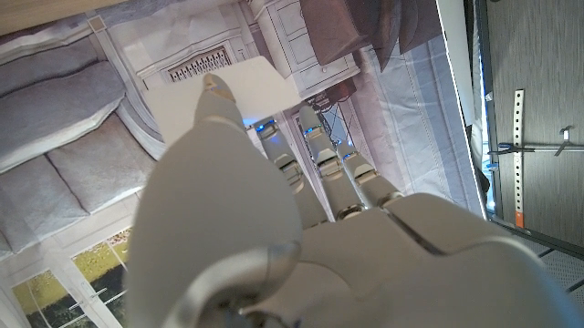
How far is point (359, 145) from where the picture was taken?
~56.1 cm.
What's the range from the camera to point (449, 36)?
~131.4 cm.
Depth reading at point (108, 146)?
~47.1 cm.
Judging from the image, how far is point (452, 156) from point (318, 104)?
~43.8 cm.
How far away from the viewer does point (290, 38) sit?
~50.0 cm.
